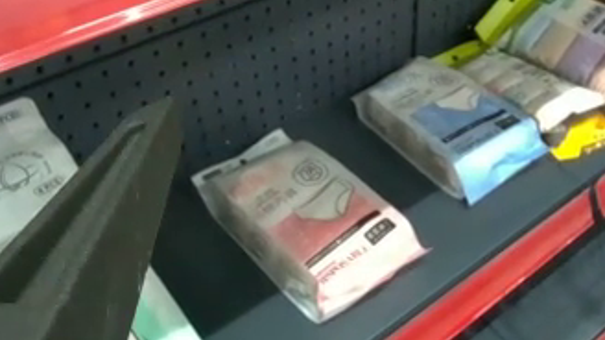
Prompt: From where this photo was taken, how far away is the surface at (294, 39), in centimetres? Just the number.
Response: 64.9

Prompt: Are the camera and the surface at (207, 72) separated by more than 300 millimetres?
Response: Yes.

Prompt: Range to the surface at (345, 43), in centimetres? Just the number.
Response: 68.9

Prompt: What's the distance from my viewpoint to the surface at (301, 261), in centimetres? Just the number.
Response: 51.2

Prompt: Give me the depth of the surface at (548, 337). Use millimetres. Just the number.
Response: 883

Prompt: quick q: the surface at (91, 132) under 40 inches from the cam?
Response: Yes.

